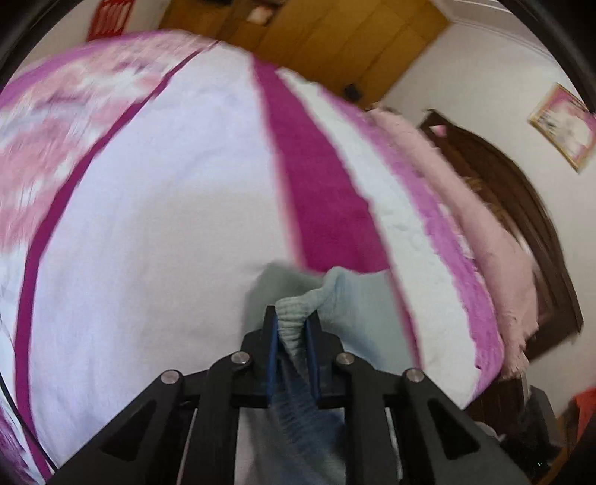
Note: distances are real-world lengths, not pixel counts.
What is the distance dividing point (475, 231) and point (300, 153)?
0.858 meters

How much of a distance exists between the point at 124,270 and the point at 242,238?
109mm

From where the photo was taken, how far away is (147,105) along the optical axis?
0.781 ft

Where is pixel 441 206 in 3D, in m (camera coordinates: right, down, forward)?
(0.715, -0.228, 0.873)

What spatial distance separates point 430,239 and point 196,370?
60.7 centimetres

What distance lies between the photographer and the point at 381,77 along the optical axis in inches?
75.82

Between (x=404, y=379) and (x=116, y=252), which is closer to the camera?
(x=404, y=379)

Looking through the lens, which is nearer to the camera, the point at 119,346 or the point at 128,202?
the point at 119,346

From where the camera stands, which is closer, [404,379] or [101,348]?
[404,379]

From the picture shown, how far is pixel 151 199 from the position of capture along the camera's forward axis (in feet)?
0.574

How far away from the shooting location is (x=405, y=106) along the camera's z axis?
1.858 metres

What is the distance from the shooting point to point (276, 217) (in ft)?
0.813

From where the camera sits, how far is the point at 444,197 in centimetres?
87.7

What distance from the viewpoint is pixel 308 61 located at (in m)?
1.800

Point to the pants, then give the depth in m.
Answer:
(298, 309), 0.113 m

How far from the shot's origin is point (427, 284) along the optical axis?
1.245 ft

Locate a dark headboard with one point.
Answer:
(522, 194)

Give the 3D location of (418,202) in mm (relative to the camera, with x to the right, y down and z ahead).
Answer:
(437, -178, 662)

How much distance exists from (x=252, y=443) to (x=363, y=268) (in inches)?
9.26
